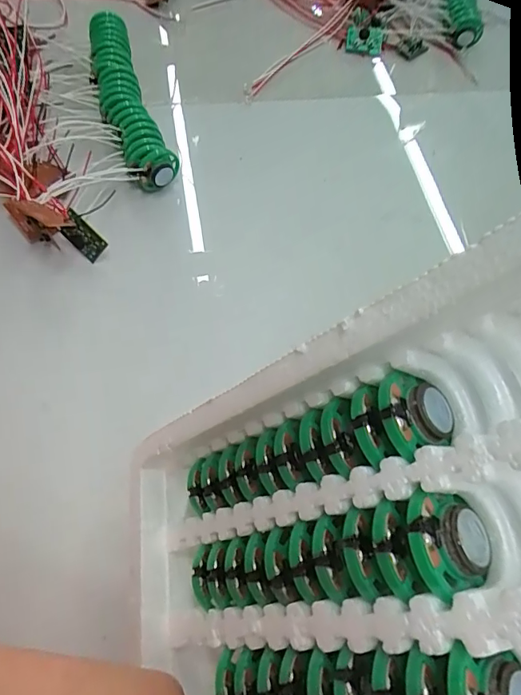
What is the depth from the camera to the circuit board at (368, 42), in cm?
38.5
